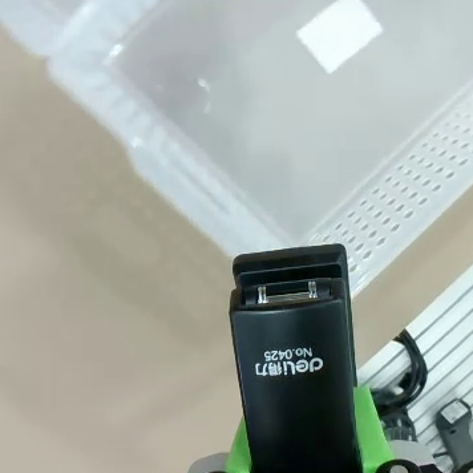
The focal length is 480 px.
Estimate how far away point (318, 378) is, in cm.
11.0
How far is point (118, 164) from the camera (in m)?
0.296
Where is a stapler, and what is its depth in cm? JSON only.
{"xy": [294, 424], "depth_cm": 11.2}
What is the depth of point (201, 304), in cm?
35.1
